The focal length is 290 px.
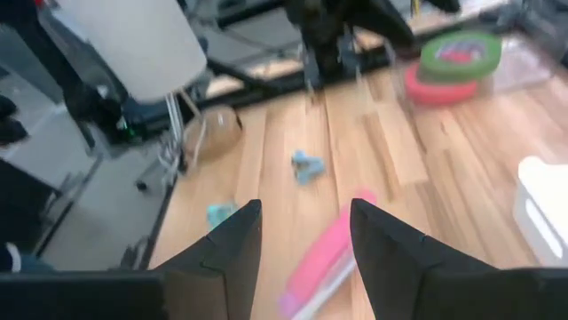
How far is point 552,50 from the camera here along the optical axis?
1.575ft

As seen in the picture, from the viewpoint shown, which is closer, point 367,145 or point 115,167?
point 367,145

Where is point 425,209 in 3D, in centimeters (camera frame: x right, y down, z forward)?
(19.6, 6.4, 38.9)

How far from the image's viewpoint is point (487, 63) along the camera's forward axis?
43.3 centimetres

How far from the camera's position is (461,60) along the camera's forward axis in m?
0.455

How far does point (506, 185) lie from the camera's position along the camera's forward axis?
373mm

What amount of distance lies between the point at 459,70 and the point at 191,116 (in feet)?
1.766

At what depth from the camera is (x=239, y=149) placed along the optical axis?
61.1 cm

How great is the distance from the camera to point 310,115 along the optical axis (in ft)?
1.984

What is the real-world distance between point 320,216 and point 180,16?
0.403 metres

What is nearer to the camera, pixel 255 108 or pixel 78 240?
pixel 255 108

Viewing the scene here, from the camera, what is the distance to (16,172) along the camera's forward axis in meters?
2.217

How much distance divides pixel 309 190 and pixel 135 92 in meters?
0.351

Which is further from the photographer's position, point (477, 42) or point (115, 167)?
point (115, 167)

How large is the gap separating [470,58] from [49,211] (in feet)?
9.634

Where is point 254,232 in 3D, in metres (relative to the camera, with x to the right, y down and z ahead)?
(-0.008, 0.020, 0.083)

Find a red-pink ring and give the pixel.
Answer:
(439, 89)

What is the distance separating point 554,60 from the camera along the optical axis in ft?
1.549
